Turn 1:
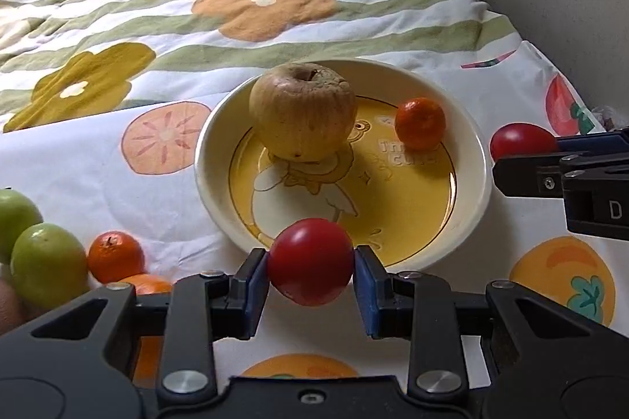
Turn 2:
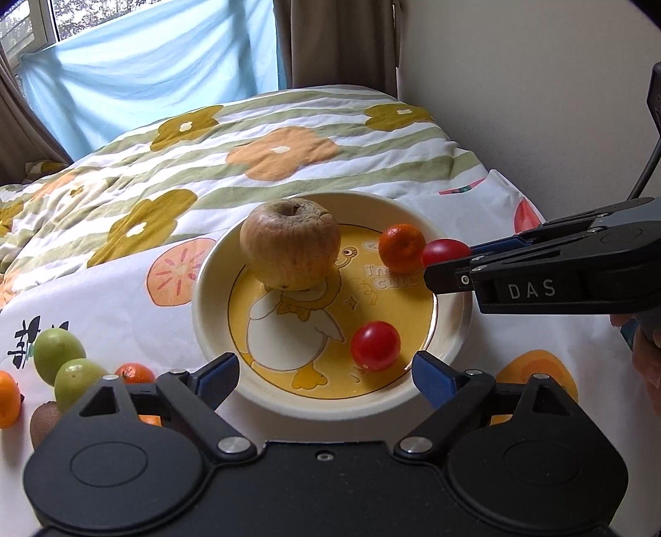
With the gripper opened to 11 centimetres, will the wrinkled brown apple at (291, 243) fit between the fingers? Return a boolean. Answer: True
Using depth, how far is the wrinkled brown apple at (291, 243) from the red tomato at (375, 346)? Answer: 8.3 centimetres.
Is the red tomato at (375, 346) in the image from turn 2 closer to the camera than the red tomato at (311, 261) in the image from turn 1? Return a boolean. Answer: False
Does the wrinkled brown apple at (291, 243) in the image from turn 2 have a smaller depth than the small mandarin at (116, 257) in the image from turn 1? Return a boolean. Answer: True
